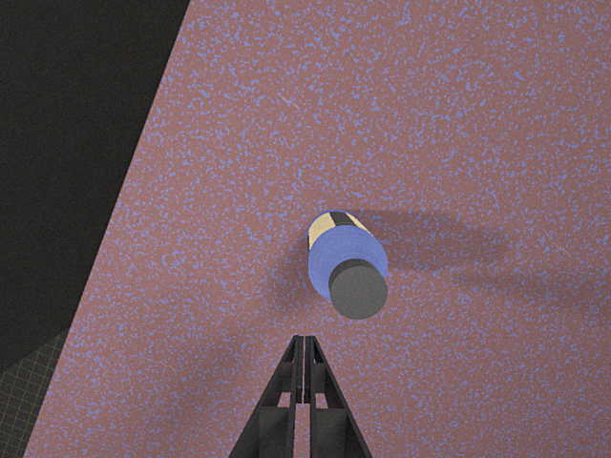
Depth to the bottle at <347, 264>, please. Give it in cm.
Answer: Somewhere near 15.0 centimeters.
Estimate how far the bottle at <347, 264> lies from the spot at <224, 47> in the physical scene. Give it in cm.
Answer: About 21.2 centimeters.
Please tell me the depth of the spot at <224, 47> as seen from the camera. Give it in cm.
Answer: Depth: 23.7 centimeters.
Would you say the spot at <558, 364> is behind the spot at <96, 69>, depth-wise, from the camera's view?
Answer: No.
